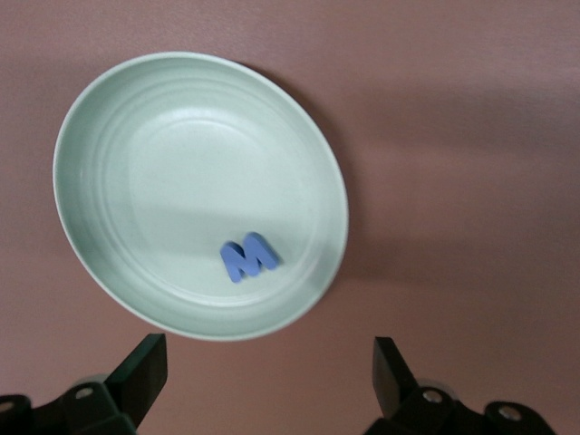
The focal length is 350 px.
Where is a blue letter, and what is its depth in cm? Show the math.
Pixel: (240, 262)
Endpoints: (225, 265), (270, 247)
Size in the image = sqrt((270 - 225)^2 + (265 - 247)^2) = 48 px
True size ≈ 3.6 cm
Depth = focal length * true size / size in the image = 350 * 3.6 / 48 = 26.2 cm
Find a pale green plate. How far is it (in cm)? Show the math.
Pixel: (184, 154)
Endpoints: (89, 85), (311, 307)
Size in the image = sqrt((311 - 89)^2 + (307 - 85)^2) = 314 px
True size ≈ 19.6 cm
Depth = focal length * true size / size in the image = 350 * 19.6 / 314 = 21.8 cm
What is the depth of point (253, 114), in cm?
22.0
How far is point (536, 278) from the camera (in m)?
0.242
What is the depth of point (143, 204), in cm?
25.8
